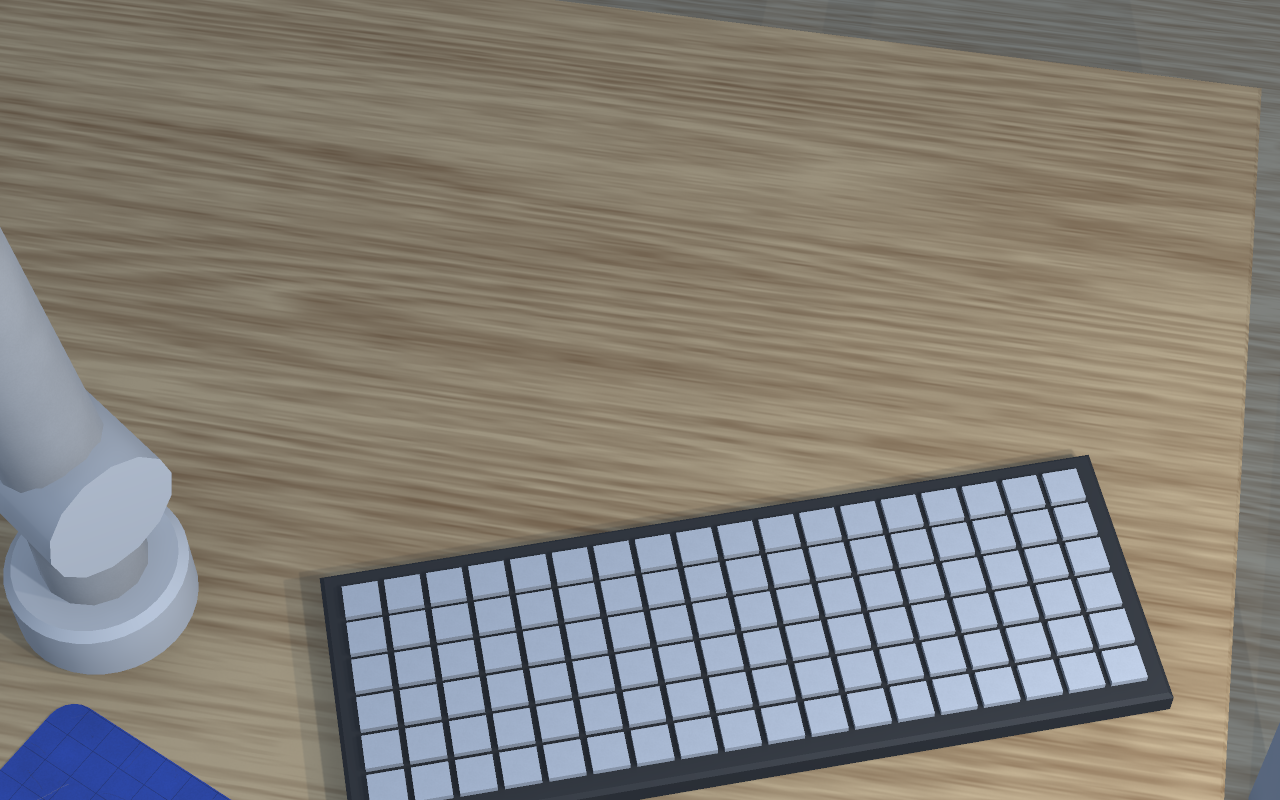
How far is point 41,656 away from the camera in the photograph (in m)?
1.098

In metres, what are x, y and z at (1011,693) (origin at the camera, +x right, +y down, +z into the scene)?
(0.160, 0.127, 1.068)

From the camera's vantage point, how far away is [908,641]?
108.6 centimetres

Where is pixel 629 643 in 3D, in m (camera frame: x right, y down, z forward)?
(-0.005, 0.107, 1.084)

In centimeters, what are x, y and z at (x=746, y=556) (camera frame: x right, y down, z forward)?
(4.8, 7.1, 111.3)

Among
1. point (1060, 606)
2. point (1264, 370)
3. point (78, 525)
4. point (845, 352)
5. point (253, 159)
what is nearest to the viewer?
point (78, 525)

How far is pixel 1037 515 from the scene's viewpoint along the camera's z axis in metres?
1.121

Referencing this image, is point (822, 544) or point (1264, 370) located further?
point (1264, 370)

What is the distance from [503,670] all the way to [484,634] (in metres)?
0.020

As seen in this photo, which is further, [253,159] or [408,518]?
[253,159]

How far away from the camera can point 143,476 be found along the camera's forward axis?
102.0cm

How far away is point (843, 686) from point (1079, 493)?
0.149 metres

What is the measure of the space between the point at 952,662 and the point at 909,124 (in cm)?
32.9

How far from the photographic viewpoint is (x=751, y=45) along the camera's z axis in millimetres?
1316

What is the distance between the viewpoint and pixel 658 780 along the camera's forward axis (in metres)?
1.049

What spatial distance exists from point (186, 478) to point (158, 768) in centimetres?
15.2

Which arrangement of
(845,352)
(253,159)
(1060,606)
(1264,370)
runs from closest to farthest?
(1060,606)
(845,352)
(253,159)
(1264,370)

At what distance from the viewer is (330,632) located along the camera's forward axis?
1.093 metres

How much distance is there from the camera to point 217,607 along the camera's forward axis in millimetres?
1118

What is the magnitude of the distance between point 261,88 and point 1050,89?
1.361 ft

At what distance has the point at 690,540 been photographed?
1115mm

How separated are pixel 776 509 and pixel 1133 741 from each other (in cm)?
18.9
